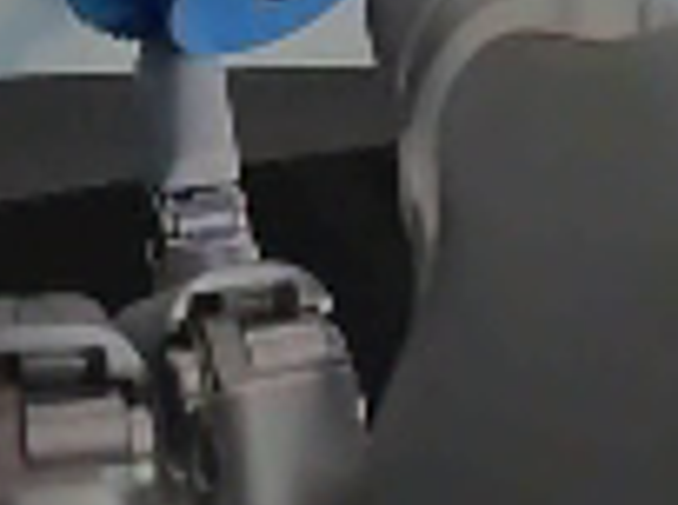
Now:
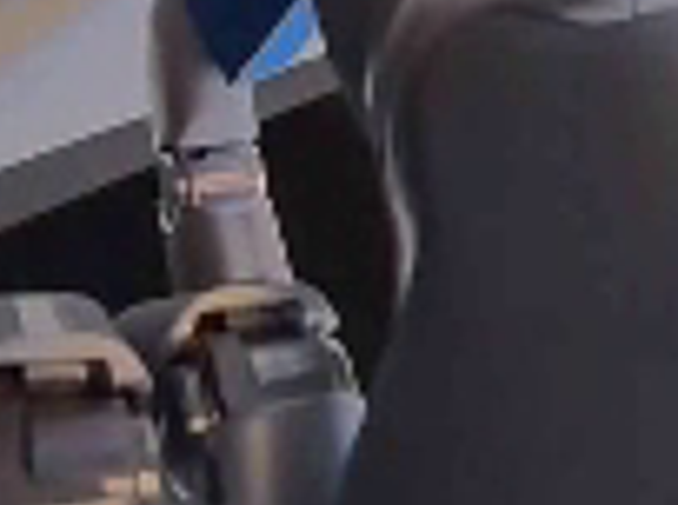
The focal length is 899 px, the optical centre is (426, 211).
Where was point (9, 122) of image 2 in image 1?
out of view
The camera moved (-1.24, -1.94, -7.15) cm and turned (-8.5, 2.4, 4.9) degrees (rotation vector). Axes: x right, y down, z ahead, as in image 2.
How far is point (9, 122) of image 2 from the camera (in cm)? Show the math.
Same point in image 1: out of view, so can't triangulate
Depth ~ 16.4 cm
